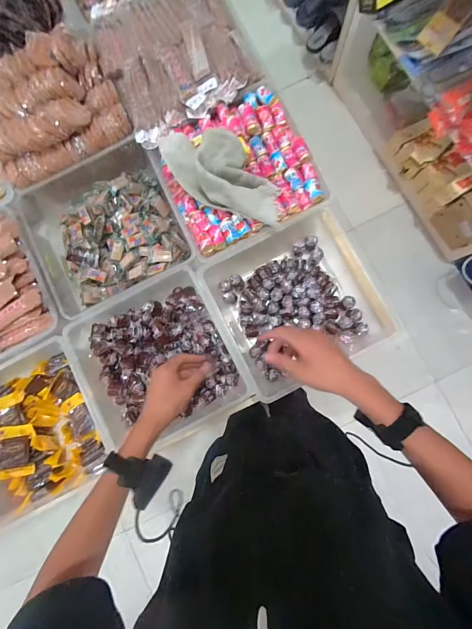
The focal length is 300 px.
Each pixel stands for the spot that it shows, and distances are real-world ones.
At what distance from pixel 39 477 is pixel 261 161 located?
79.7 cm

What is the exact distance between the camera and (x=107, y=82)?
1.941 feet

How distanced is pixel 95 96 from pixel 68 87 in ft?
0.16

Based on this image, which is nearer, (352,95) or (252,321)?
(252,321)

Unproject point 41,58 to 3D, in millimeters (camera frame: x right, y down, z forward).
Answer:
(-357, -470, 554)

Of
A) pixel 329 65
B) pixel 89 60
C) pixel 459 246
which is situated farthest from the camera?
pixel 329 65

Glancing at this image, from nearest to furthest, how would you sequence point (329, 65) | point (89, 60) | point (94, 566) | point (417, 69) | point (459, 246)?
point (94, 566) < point (89, 60) < point (417, 69) < point (459, 246) < point (329, 65)

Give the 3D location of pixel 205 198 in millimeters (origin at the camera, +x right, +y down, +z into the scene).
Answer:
(-58, -220, 575)

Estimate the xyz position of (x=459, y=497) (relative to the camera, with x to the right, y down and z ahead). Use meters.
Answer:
(0.235, 0.192, 0.318)

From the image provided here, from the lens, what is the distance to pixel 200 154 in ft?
1.70

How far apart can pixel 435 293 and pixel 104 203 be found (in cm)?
131.8

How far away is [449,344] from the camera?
52.21 inches

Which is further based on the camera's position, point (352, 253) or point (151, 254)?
point (352, 253)

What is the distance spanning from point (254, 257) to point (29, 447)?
0.64 metres

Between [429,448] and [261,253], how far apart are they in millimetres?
511

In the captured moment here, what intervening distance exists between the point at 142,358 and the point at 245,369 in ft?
0.78

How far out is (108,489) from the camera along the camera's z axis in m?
0.39

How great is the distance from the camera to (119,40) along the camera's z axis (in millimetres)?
588

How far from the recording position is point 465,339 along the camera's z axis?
130.3 cm

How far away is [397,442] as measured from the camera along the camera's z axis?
0.37 meters

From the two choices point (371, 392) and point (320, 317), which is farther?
point (320, 317)

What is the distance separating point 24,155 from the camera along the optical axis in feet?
1.91

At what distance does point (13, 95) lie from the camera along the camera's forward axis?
0.55m
